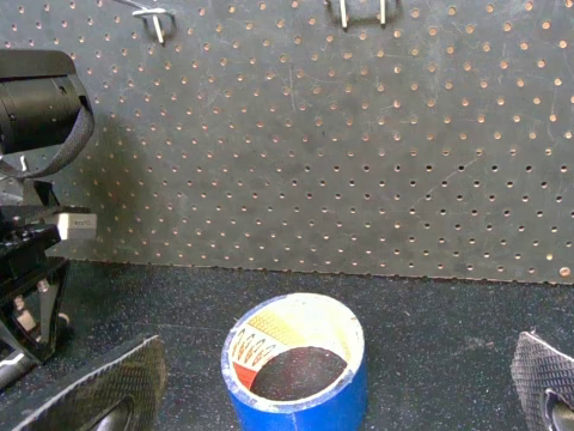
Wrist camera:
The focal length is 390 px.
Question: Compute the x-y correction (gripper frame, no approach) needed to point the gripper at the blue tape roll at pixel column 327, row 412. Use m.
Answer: Shift it 0.01 metres to the left and 0.11 metres down.

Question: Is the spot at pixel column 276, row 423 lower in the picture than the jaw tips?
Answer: Yes.

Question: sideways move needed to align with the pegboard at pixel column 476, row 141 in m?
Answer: Maybe 0.10 metres to the right.

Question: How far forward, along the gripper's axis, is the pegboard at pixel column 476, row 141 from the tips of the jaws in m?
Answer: I'd say 0.23 metres.

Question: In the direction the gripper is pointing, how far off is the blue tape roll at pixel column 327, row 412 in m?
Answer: Roughly 0.06 metres.

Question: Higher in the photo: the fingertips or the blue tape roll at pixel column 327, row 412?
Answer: In the photo, the fingertips appear higher than the blue tape roll at pixel column 327, row 412.

